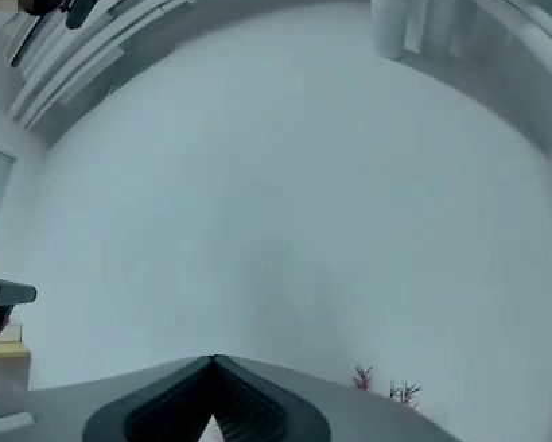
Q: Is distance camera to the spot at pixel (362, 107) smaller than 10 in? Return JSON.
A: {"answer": false}
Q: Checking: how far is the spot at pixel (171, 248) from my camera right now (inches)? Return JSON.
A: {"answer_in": 22.2}
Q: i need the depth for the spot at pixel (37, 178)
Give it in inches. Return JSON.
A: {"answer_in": 43.3}
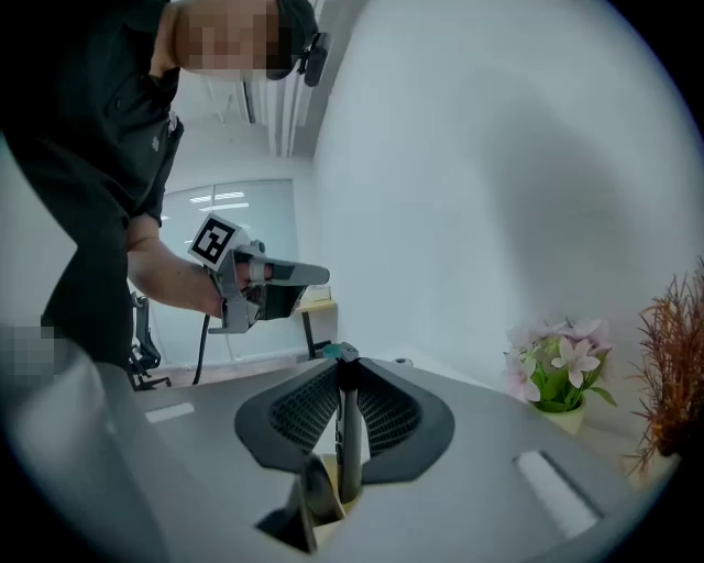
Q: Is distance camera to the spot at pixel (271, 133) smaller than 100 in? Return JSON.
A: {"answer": true}
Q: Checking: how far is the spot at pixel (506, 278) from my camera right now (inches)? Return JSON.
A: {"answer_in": 10.1}
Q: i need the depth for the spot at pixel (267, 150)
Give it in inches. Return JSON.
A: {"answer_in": 70.2}
